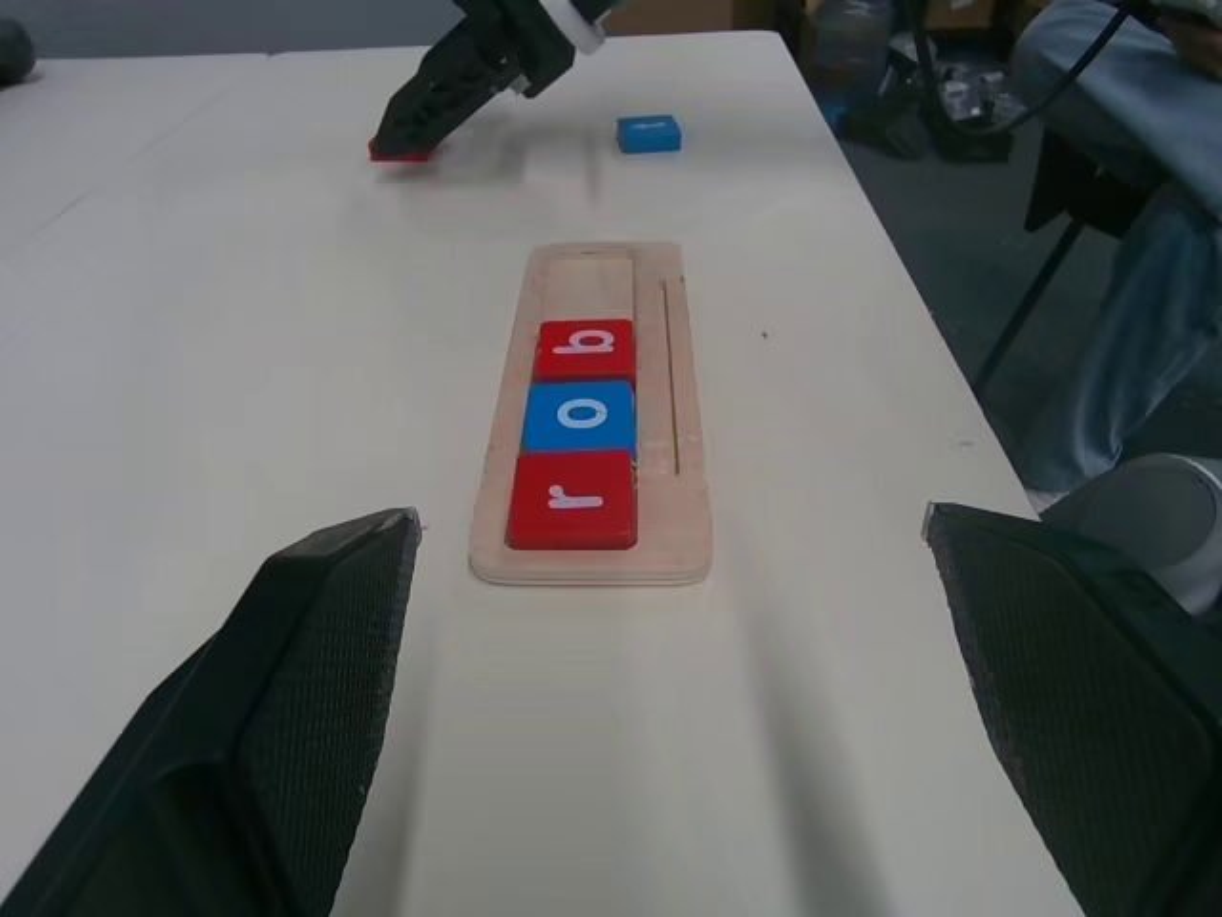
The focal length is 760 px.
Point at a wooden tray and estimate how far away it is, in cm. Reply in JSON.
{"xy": [575, 281], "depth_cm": 27.5}
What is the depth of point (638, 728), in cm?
15.4
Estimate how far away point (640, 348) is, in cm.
24.3
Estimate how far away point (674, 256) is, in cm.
28.6
